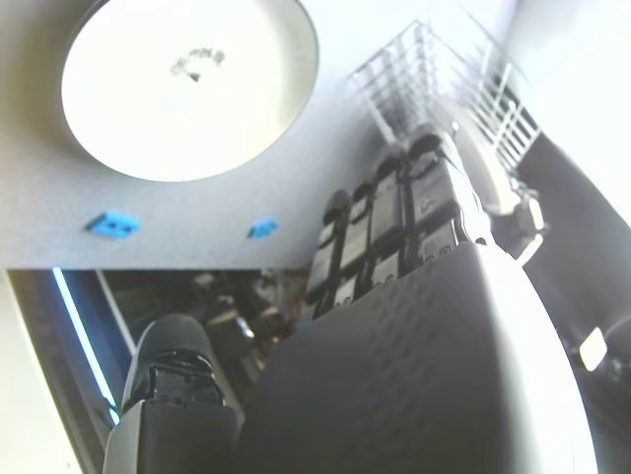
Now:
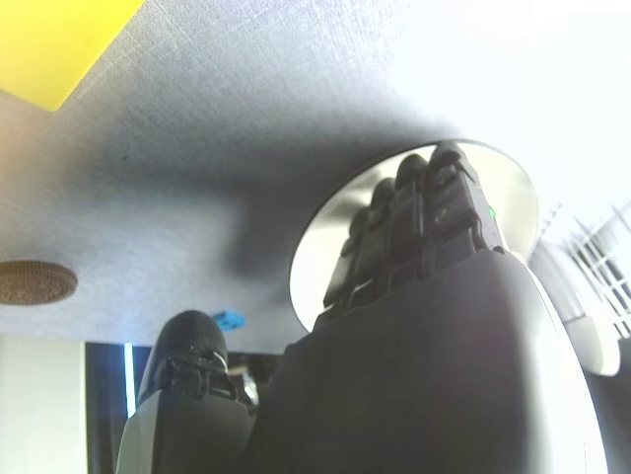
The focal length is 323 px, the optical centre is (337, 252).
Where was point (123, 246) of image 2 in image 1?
out of view
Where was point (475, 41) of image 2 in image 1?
out of view
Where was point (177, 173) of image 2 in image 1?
out of view
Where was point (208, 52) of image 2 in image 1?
out of view
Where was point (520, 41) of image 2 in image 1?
out of view
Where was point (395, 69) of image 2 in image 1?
out of view
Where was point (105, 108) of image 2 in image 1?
out of view
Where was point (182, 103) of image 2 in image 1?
out of view
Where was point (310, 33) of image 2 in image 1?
out of view
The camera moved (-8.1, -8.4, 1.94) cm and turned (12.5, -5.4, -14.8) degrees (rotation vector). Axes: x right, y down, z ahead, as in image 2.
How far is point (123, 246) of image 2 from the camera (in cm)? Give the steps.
Same point in image 1: out of view, so can't triangulate
Depth by eye ≈ 19.0 cm
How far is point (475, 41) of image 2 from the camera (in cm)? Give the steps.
Same point in image 1: out of view, so can't triangulate
Depth by eye ≈ 13.9 cm
